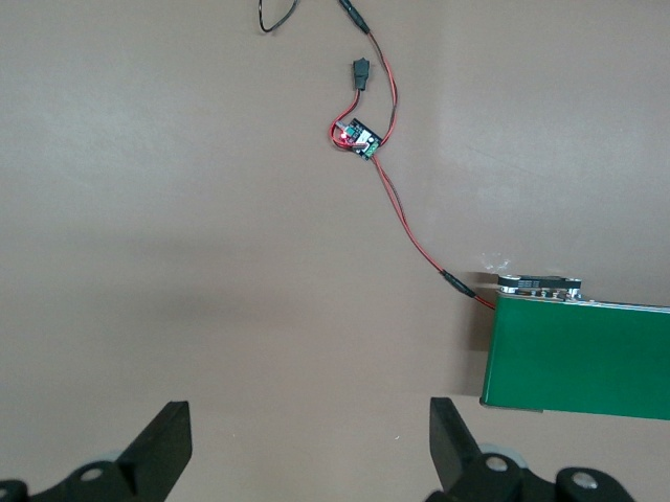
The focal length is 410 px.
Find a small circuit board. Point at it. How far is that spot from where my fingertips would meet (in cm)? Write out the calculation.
Where the fingertips would meet: at (312, 408), depth ≈ 16.4 cm
Small circuit board: at (357, 135), depth ≈ 54.3 cm
Forward = object depth - fingertip depth = 54.3 - 16.4 = 37.9 cm
Right of the fingertips ≈ 3.6 cm
Down from the fingertips ≈ -22.3 cm
Straight-line distance = √(forward² + right² + down²) = √(37.9² + 3.6² + (-22.3)²) = 44.1 cm
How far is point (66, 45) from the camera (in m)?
0.541
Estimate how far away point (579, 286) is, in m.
0.550
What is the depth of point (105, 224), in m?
0.578
